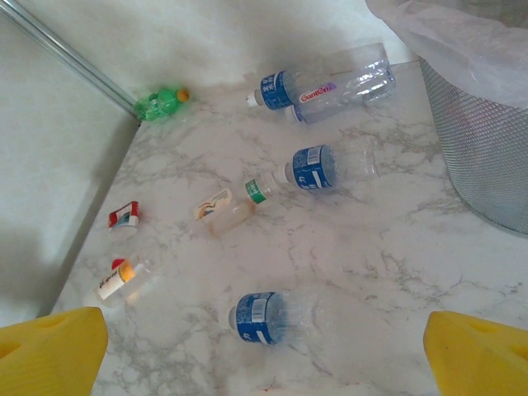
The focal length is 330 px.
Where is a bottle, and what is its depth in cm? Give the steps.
Location: (157, 106)
Endpoints: (157, 92), (168, 115)
Apparent size = √((168 − 157)² + (115 − 92)²) = 25 px
Actual size ≈ 6.2 cm
Depth = focal length × actual size / apparent size = 330 × 6.2 / 25 = 81.8 cm
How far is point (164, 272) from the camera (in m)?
0.61
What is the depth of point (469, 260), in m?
0.38
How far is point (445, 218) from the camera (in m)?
0.41
